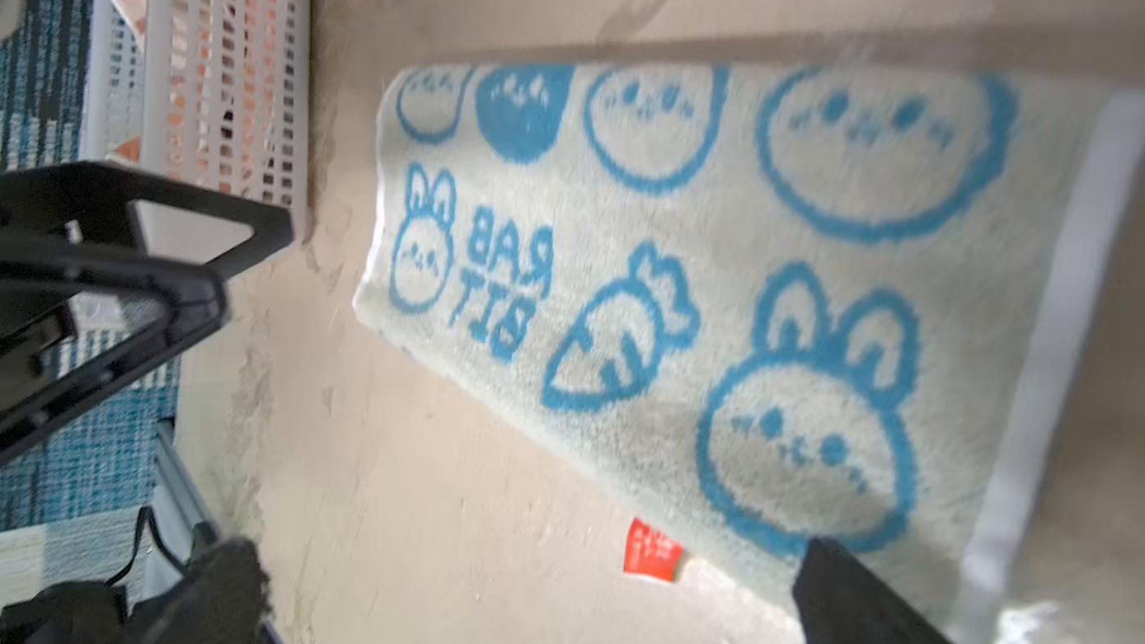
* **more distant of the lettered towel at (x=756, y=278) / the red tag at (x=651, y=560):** the red tag
